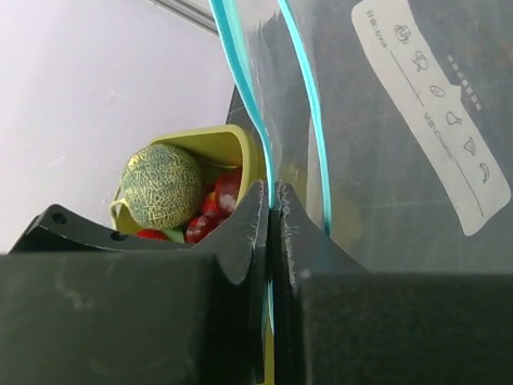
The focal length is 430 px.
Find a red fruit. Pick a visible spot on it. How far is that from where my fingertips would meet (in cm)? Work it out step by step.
Where the fingertips would meet: pixel (271, 197), depth ≈ 14.9 cm
Red fruit: pixel (228, 183), depth ≈ 55.3 cm
Forward = object depth - fingertip depth = 55.3 - 14.9 = 40.4 cm
Right of the fingertips ≈ -6.3 cm
Down from the fingertips ≈ 3.1 cm
Total distance = sqrt(forward^2 + right^2 + down^2) = sqrt(40.4^2 + (-6.3)^2 + 3.1^2) = 41.0 cm
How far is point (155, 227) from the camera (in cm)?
57.6
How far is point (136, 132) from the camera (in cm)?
81.1
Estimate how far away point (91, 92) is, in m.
0.776
